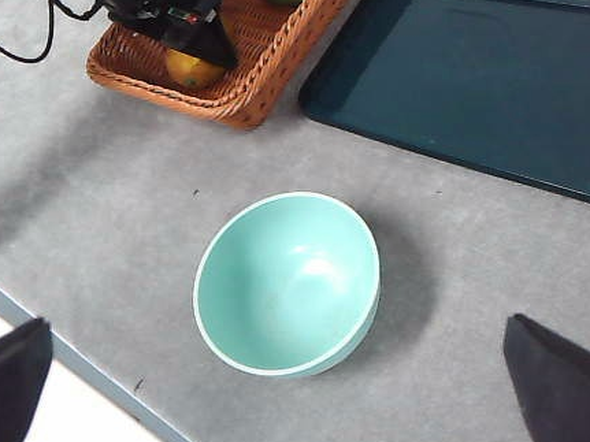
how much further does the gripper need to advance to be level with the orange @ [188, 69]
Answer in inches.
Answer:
17.0in
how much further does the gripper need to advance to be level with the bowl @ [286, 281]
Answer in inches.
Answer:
10.9in
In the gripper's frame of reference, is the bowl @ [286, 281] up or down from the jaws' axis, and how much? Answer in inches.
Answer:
Down by 5.8in
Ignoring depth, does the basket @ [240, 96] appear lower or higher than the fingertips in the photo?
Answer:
Higher
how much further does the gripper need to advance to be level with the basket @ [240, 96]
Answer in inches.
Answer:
13.9in
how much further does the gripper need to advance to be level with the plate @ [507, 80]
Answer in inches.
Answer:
13.6in
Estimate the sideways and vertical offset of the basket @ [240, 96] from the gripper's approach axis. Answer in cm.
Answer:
Left by 2.8cm and down by 3.2cm
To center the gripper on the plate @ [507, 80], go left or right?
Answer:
Right
